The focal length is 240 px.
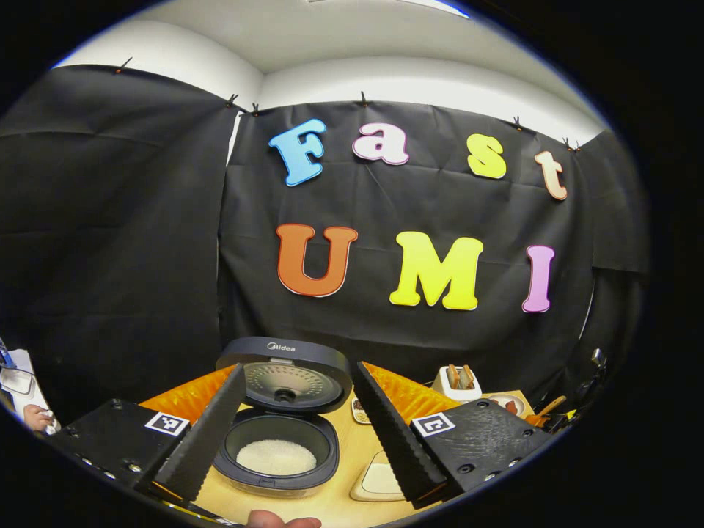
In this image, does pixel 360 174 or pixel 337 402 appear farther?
pixel 360 174

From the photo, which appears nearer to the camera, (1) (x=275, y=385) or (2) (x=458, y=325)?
(1) (x=275, y=385)

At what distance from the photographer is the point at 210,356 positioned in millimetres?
816

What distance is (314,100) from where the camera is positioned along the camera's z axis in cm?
84.2

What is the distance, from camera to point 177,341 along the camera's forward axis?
0.677 metres

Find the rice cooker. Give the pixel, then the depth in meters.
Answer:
(281, 433), 0.312 meters

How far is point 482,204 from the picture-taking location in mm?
755

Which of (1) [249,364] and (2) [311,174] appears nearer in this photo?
(1) [249,364]

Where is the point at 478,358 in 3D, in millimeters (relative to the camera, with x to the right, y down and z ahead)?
(496, 392, 721)

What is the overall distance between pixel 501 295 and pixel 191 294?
118.4 cm

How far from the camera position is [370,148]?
816mm

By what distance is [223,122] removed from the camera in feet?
2.468

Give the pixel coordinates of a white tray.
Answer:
(380,480)

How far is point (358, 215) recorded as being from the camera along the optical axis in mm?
832

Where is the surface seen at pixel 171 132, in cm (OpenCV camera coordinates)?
(-64.4, -58.4, 54.4)

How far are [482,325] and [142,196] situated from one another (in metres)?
1.306

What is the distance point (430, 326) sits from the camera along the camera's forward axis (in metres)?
0.775

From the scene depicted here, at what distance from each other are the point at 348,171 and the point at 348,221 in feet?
0.727

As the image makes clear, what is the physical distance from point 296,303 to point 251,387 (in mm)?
523
